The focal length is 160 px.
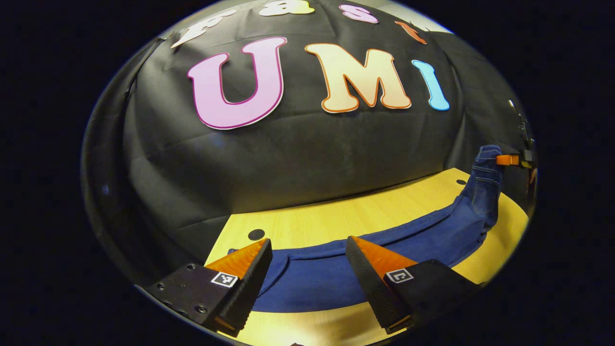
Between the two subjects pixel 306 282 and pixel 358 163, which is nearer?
pixel 306 282

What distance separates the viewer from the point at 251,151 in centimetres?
41.1

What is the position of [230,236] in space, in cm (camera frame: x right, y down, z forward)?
(-25.2, 23.4, 42.4)

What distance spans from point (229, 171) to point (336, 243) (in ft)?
1.255

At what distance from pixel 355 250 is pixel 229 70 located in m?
0.518

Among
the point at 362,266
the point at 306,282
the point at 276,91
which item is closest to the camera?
the point at 362,266

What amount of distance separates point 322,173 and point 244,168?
238 millimetres

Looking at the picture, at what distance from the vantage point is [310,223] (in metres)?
0.445

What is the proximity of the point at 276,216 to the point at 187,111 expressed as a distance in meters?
0.495

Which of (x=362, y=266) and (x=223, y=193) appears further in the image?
(x=223, y=193)

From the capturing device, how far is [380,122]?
431 mm

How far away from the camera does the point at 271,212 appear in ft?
1.745

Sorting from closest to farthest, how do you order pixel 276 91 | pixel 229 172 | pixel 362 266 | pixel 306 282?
pixel 362 266 < pixel 306 282 < pixel 276 91 < pixel 229 172

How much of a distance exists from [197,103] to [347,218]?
0.595 meters

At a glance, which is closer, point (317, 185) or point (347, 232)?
point (347, 232)

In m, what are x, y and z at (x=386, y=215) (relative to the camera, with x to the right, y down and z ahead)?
(0.239, 0.143, 0.406)

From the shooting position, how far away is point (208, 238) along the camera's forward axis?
1.710 feet

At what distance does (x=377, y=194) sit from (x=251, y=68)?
621 millimetres

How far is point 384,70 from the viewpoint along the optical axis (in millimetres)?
368

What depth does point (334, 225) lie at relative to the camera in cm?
41.4

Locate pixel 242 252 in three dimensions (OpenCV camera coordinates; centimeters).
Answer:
(-5.6, 7.7, 10.8)

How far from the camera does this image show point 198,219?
49.3 centimetres

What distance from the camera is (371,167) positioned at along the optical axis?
1.602ft
